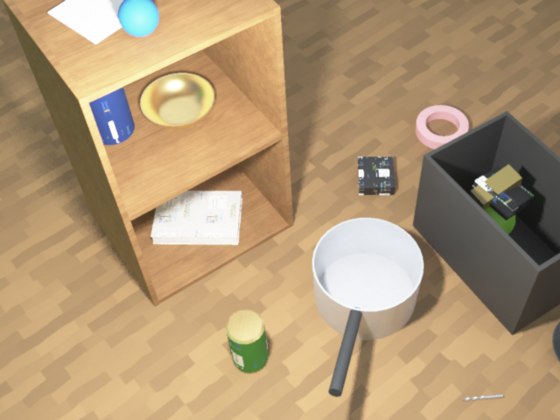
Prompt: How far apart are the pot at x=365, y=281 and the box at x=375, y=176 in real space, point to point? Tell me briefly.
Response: Straight line: 25 centimetres.

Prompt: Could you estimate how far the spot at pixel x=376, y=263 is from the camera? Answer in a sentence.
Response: It's roughly 148 centimetres from the lens.

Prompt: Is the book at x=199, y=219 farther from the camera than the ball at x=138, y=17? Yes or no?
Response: Yes

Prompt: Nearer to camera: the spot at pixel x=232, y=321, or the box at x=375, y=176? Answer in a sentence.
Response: That's the spot at pixel x=232, y=321.

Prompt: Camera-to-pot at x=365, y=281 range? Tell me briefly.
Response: Depth: 146 centimetres.

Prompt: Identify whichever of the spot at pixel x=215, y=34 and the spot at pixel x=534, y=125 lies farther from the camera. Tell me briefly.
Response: Probably the spot at pixel x=534, y=125.

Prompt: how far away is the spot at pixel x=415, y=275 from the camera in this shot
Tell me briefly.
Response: About 141 centimetres.

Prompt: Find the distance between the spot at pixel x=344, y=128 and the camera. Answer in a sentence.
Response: It's 171 centimetres away.

